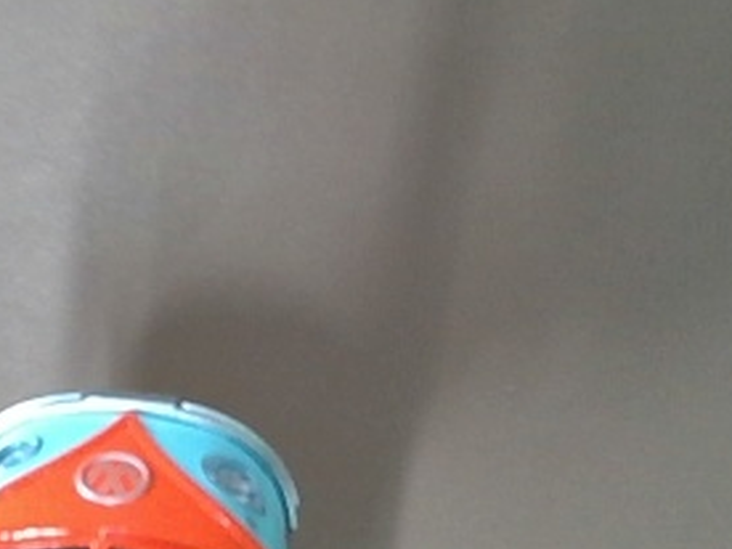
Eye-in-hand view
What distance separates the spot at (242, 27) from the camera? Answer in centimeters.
20.0 centimeters
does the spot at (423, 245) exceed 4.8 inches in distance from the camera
yes
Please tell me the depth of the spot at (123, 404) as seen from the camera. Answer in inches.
5.7 inches
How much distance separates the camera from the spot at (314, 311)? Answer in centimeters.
21.3 centimeters
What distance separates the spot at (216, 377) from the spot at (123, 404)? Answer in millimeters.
69 millimeters
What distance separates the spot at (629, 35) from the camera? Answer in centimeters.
20.5 centimeters
